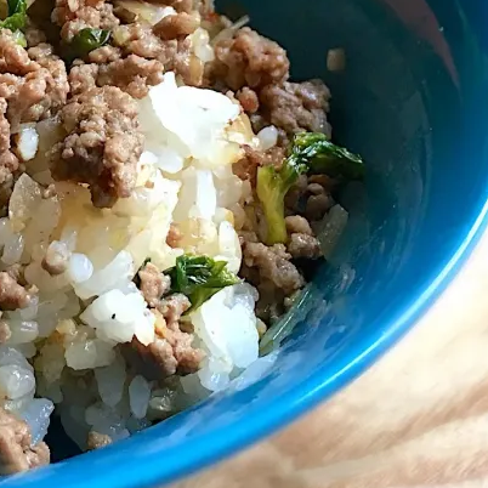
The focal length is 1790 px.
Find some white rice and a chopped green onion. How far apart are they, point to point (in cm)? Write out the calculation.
White rice: at (23, 372), depth: about 25.5 cm
Chopped green onion: at (294, 169), depth: about 27.2 cm
Gap in the image plane: about 5.0 cm
Depth gap = 27.2 - 25.5 = 1.7 cm
Straight-line distance = sqrt(gap in the image plane^2 + depth gap^2) = sqrt(5.0^2 + 1.7^2) = 5.3 cm
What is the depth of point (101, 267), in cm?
25.5
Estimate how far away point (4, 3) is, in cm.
27.5
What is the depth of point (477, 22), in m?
0.266
